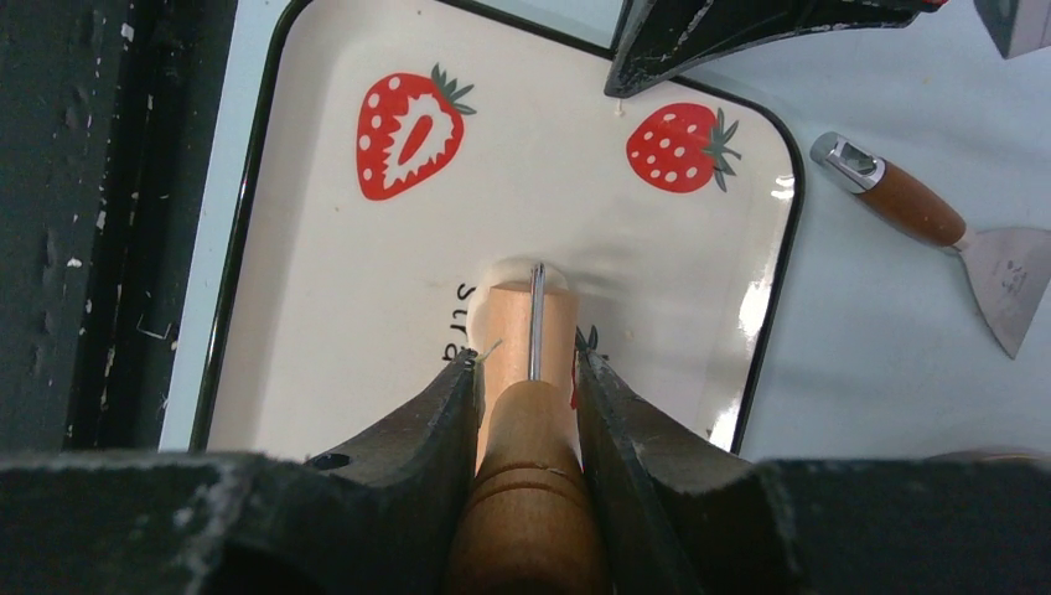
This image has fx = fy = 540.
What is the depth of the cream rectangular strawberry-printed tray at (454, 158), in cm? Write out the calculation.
Actual size ≈ 26.7 cm
Opposite edges: (240, 206), (771, 311)
Size in pixels = √((771 − 240)² + (311 − 206)²) = 541 px
Distance = focal length × actual size / size in pixels = 540 × 26.7 / 541 = 26.7 cm
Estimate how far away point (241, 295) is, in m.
0.23
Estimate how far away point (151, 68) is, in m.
0.23
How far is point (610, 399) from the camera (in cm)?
10.4
